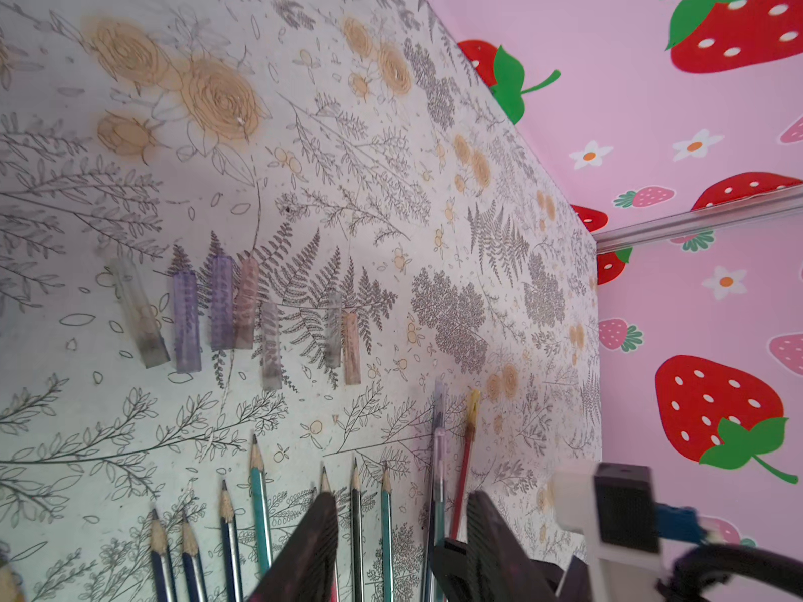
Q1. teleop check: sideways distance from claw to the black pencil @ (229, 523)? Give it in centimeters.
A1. Left 8.9 centimeters

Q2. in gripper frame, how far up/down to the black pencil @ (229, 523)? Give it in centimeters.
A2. Down 7.7 centimeters

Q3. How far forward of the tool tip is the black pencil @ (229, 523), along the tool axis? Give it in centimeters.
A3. 4.4 centimeters

